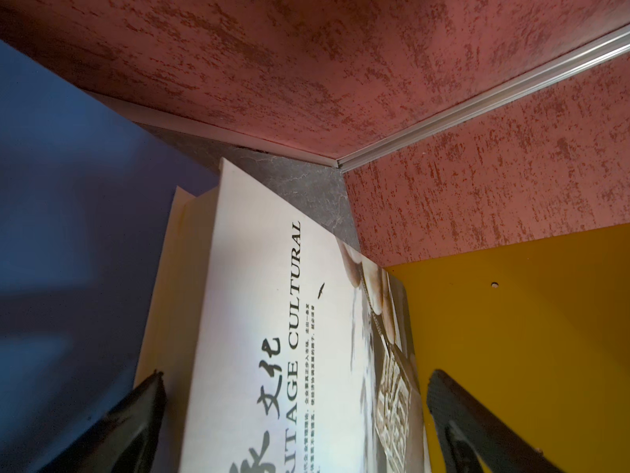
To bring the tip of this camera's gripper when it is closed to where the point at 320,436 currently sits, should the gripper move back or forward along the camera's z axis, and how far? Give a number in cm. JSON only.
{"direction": "forward", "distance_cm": 4.0}

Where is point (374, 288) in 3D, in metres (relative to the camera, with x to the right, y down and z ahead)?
(0.052, 0.043, 0.240)

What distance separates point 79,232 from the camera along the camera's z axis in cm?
10.0

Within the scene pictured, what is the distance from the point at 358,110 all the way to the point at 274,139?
16.1cm

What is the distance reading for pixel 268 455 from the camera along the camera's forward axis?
4.12 inches

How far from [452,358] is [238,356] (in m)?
0.255

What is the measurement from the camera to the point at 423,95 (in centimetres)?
51.4

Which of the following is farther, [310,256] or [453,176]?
[453,176]

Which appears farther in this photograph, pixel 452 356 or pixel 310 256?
pixel 452 356

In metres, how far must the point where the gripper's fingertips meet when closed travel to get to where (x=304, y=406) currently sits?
0.043

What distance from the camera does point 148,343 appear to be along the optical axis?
4.31 inches

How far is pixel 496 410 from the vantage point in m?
0.251

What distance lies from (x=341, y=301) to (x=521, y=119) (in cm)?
65.6

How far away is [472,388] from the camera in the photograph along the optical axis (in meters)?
0.265

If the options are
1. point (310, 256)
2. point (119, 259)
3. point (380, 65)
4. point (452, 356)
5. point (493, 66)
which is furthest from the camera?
point (493, 66)

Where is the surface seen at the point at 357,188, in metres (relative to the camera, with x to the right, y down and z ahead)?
(0.123, -0.133, 0.794)

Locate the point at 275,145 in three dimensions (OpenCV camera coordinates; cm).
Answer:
(-7.7, -16.3, 50.4)

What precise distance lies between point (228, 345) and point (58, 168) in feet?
0.308

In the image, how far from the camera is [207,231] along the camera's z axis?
10.9cm

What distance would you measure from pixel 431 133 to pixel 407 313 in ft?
1.711

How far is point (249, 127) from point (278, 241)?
34.7 cm

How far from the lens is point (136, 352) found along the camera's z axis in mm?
108

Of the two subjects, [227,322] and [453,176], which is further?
[453,176]

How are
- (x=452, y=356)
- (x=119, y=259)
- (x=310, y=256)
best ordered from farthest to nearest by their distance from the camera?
(x=452, y=356)
(x=310, y=256)
(x=119, y=259)

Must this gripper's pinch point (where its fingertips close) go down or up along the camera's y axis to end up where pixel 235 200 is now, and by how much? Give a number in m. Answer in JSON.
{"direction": "up", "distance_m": 0.066}

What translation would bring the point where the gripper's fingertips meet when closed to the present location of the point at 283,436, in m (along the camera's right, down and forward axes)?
(-0.006, 0.030, 0.020)

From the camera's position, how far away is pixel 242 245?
0.385ft
